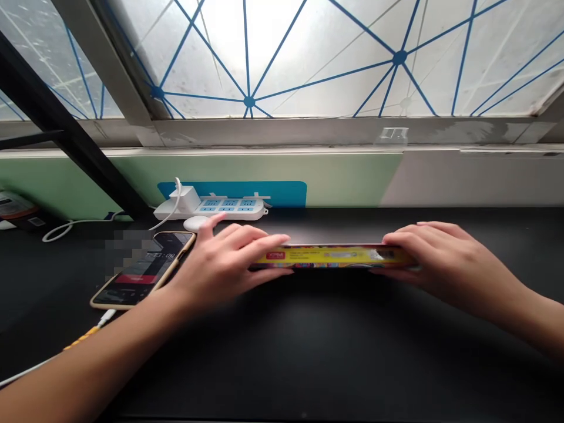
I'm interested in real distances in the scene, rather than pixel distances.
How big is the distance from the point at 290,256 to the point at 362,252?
90 millimetres

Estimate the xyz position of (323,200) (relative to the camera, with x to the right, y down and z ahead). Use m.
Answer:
(0.101, -0.034, 0.447)

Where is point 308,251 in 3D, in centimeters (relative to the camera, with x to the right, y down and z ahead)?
(3.3, 6.7, 23.4)

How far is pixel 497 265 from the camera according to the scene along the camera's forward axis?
17.0cm

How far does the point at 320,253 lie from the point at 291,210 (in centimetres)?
26.2

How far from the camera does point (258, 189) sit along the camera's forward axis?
0.443 meters

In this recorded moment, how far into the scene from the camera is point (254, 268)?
238 millimetres

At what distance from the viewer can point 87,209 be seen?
0.592m

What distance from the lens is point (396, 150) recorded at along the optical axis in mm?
360

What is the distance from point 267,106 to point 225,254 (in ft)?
1.250

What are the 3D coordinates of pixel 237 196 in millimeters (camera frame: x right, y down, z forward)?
(-108, -49, 458)

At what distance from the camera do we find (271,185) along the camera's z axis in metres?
0.433

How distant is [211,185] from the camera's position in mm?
439

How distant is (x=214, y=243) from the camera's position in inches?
7.91

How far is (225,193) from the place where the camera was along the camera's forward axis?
0.454 metres
